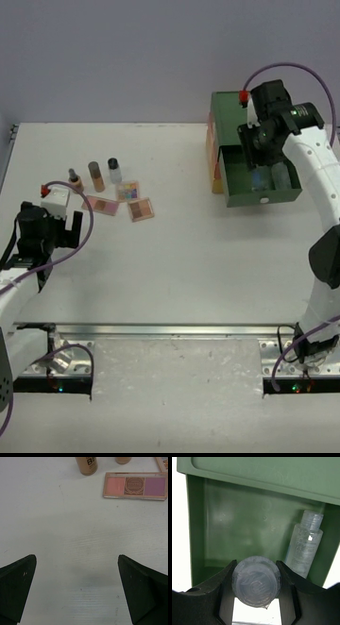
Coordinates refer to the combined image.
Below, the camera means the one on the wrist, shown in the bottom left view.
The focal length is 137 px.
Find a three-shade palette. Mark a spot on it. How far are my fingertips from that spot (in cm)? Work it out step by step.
Where the fingertips would meet: at (76, 557), depth ≈ 14.9 cm
Three-shade palette: at (136, 485), depth ≈ 23.5 cm
Forward = object depth - fingertip depth = 23.5 - 14.9 = 8.6 cm
Right of the fingertips ≈ 10.0 cm
Down from the fingertips ≈ -11.5 cm
Straight-line distance = √(forward² + right² + down²) = √(8.6² + 10.0² + (-11.5)²) = 17.5 cm
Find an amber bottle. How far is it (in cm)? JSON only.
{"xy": [87, 464], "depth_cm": 23.7}
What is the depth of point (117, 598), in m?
0.22
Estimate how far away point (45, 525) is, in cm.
26.9
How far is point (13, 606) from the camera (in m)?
0.10
